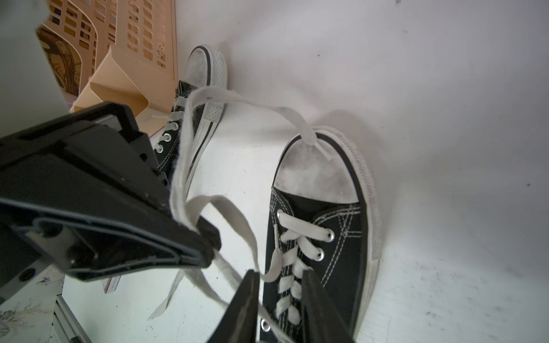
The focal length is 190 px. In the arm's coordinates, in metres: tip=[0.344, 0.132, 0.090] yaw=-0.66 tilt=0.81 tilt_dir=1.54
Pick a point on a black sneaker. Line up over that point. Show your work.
Black sneaker: at (324, 215)
Where the gripper would land: (315, 256)
Gap right in the image ≈ 0.009 m
Gap up in the image ≈ 0.027 m
Image right, in the arm's axes = (cos(yaw), sin(yaw)) = (cos(-0.66), sin(-0.66)) = (0.790, -0.613)
Image up, in the arm's axes = (-sin(yaw), cos(yaw)) = (0.613, 0.790)
Move = gap right · image right + gap up · image up = 0.009 · (0.790, -0.613) + 0.027 · (0.613, 0.790) = (0.024, 0.016) m
New position = tip + move = (0.344, 0.132) + (0.024, 0.016) = (0.368, 0.148) m
Distance to move = √(0.024² + 0.016²) = 0.029 m
Lined up before the move (within 0.02 m)? 0.029 ≥ 0.02, so no
